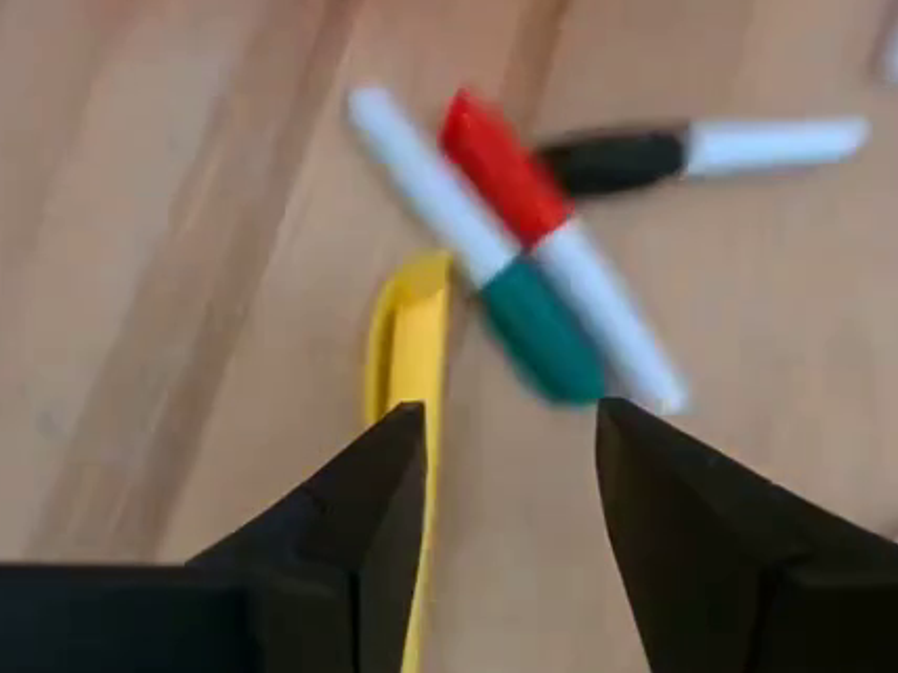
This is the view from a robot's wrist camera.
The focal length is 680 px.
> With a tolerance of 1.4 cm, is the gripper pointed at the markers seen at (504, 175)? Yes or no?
No
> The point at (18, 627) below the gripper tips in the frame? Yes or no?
Yes
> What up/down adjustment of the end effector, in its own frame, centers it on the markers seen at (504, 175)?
3.0 cm up
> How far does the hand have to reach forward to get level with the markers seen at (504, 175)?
5.9 cm
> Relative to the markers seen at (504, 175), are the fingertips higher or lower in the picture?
Lower
